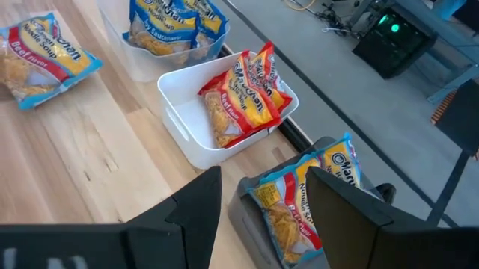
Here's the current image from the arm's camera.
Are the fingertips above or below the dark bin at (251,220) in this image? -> above
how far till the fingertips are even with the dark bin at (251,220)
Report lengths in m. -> roughly 0.158 meters
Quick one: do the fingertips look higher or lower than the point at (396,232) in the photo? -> higher
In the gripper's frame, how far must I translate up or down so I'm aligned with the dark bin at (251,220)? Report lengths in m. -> down 0.155 meters
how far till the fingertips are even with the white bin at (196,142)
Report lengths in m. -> roughly 0.195 meters
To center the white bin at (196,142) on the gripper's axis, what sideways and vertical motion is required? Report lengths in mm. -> left 73 millimeters, then down 62 millimeters
